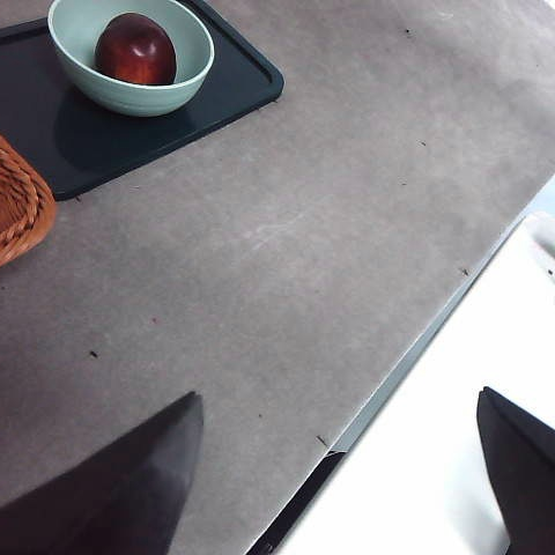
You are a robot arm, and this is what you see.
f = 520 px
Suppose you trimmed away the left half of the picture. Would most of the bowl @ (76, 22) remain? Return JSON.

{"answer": "no"}

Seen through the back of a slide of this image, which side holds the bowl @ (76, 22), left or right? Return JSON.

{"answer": "right"}

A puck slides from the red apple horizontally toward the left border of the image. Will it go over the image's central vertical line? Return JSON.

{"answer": "no"}

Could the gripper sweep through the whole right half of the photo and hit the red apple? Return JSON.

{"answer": "no"}

